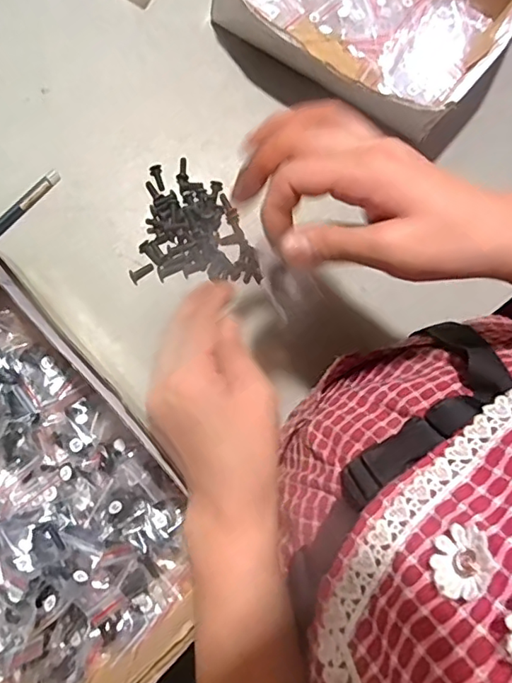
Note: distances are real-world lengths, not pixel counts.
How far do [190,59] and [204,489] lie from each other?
393 mm

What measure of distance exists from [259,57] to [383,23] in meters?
0.123

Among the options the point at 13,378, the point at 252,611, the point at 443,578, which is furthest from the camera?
the point at 13,378

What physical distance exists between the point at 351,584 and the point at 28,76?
0.486 m

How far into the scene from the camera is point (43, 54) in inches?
18.27

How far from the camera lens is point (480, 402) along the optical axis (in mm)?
325

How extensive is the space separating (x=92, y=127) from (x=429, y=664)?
17.93 inches

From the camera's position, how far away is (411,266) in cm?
27.8

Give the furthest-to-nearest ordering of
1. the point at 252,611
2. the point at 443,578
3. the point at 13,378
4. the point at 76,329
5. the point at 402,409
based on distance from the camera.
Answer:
the point at 76,329, the point at 13,378, the point at 402,409, the point at 252,611, the point at 443,578

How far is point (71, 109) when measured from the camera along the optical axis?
0.463m

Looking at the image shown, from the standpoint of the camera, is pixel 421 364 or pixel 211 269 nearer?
pixel 421 364

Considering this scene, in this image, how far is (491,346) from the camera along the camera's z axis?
0.370 metres

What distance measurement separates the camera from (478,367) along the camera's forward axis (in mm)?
325

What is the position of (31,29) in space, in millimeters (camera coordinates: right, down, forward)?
(-215, -299, 464)

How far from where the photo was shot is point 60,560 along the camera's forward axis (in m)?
0.391

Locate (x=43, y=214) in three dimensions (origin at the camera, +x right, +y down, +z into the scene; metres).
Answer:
(-0.190, -0.113, 0.447)

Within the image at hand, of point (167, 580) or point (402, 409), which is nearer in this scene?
point (402, 409)

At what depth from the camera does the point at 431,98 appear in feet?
1.604

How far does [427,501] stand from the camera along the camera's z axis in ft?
0.801

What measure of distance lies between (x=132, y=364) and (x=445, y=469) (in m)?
0.279

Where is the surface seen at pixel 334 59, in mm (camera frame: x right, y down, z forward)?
(74, -269, 493)

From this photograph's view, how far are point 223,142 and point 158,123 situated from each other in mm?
64
